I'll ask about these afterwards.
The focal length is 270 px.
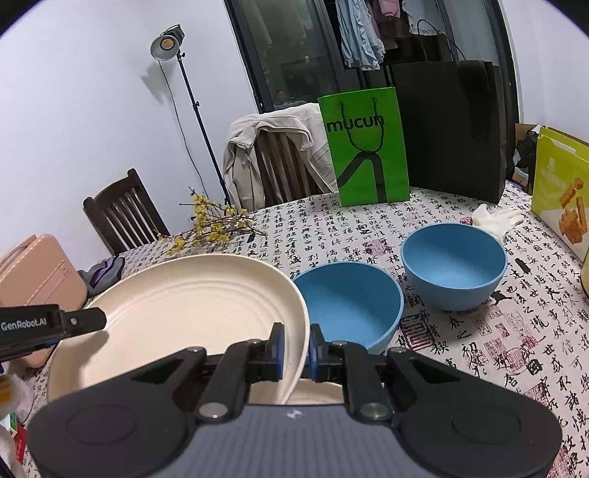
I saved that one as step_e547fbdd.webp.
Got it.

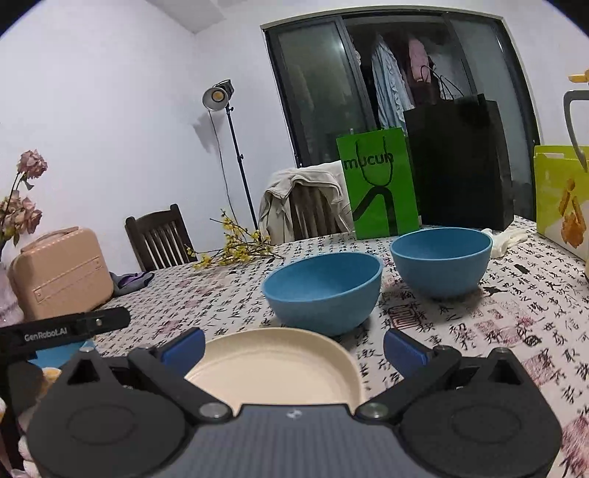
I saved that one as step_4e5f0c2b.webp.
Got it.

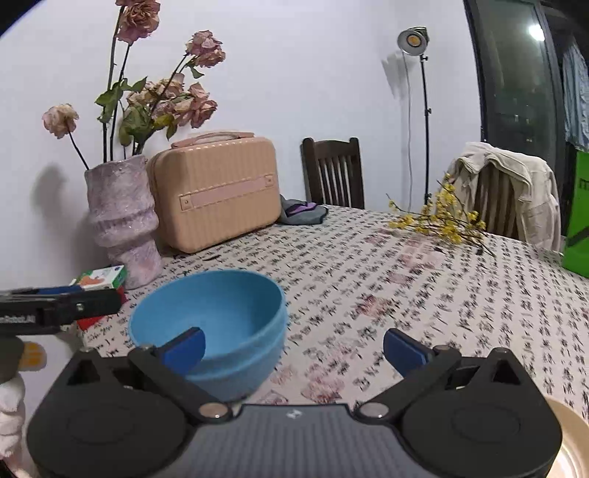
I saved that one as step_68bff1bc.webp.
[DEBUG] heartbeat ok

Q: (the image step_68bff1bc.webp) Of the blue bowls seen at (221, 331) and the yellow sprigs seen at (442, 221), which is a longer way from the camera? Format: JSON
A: {"estimate": "yellow sprigs"}
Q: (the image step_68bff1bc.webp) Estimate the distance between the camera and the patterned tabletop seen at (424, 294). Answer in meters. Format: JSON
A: {"estimate_m": 0.395}
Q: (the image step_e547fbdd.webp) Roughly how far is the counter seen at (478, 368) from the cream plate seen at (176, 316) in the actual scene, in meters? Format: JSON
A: {"estimate_m": 0.323}
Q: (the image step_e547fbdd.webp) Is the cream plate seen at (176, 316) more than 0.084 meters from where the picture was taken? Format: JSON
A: {"estimate": true}
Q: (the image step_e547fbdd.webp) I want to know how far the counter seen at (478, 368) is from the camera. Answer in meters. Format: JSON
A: {"estimate_m": 0.252}
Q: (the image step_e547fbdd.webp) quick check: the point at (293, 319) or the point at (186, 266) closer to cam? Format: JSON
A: {"estimate": "point at (293, 319)"}
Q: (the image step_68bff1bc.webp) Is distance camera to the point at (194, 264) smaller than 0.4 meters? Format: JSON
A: {"estimate": false}
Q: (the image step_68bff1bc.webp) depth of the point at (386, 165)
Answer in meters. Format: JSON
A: {"estimate_m": 1.648}
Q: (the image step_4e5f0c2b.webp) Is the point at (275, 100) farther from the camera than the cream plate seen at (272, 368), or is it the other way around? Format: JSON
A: {"estimate": "point at (275, 100)"}
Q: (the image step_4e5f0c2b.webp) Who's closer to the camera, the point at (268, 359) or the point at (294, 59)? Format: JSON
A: {"estimate": "point at (268, 359)"}
